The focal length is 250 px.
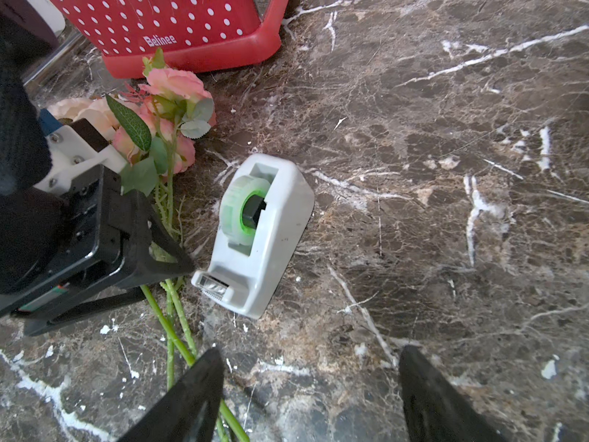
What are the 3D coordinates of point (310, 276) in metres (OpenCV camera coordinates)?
(0.014, 0.043, 0.206)

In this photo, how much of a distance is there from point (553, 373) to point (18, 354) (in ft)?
1.487

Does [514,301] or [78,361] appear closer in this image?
[514,301]

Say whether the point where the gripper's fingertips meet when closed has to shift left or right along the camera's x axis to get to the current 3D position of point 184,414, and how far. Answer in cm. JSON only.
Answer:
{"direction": "left", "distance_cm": 3.7}

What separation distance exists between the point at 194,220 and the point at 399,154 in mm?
212

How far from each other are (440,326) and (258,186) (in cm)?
16.0

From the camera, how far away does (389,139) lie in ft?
0.753

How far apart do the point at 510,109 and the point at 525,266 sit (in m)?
0.131

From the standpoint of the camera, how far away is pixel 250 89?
1.027 feet

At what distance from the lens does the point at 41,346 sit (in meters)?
0.263

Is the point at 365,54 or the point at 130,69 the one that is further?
the point at 130,69

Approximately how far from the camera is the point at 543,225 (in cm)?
16.7

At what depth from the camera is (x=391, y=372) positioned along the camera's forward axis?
0.165m

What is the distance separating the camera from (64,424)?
0.740 ft

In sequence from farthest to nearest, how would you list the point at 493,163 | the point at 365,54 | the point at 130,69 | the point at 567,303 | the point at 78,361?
the point at 130,69 → the point at 365,54 → the point at 78,361 → the point at 493,163 → the point at 567,303

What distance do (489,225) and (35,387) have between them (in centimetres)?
42.0

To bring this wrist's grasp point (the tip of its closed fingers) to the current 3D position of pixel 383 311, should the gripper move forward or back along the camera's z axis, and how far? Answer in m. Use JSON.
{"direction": "forward", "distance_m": 0.085}

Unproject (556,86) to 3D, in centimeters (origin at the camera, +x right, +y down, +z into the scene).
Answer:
(22.8, -10.9, 19.9)

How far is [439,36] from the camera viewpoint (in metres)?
0.257

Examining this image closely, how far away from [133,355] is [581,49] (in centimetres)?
47.5

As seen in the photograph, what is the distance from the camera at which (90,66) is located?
0.454 metres

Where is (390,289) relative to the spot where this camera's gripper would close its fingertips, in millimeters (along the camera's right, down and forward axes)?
(67, -2, 89)

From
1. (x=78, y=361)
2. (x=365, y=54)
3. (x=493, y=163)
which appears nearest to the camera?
(x=493, y=163)

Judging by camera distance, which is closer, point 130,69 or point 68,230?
point 68,230

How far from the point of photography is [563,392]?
135mm

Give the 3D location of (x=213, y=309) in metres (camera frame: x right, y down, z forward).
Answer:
(-0.070, 0.072, 0.222)

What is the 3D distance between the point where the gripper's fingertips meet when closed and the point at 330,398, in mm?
102
